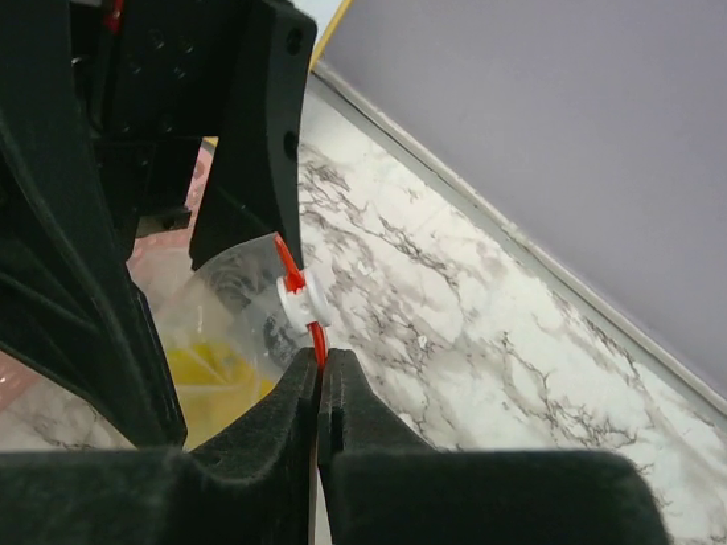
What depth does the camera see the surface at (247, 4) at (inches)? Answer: Roughly 6.4 in.
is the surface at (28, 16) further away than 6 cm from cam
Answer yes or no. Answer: yes
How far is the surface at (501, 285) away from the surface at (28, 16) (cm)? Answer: Close to 46.2 cm.
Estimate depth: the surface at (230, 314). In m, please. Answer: Close to 0.182 m.
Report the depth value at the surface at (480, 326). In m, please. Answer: I'd say 0.485 m.
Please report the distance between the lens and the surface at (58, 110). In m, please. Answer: Its depth is about 0.113 m.
